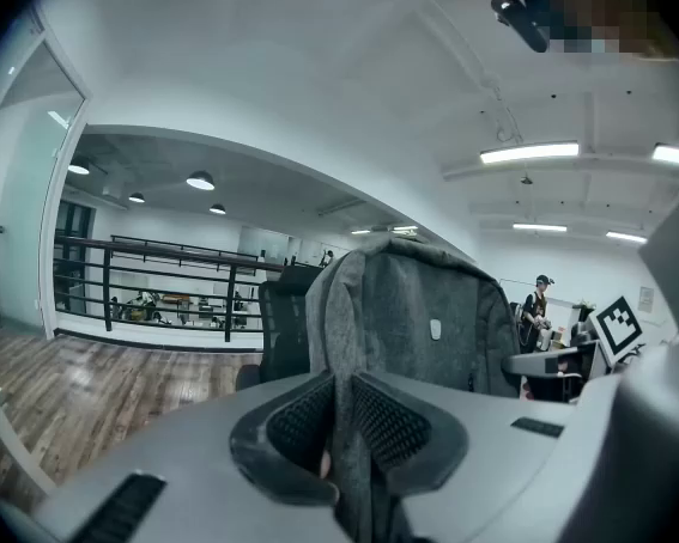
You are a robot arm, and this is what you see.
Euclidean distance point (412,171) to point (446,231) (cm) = 159
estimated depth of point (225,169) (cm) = 414
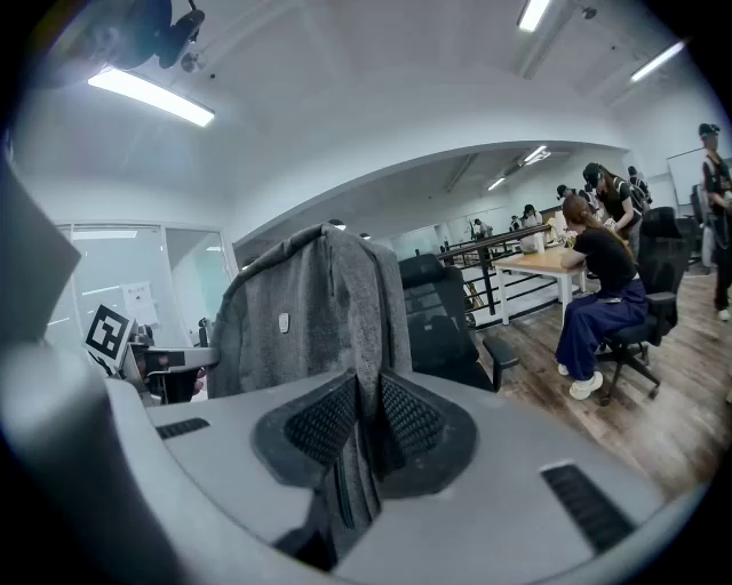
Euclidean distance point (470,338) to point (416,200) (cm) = 642
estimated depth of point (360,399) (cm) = 10
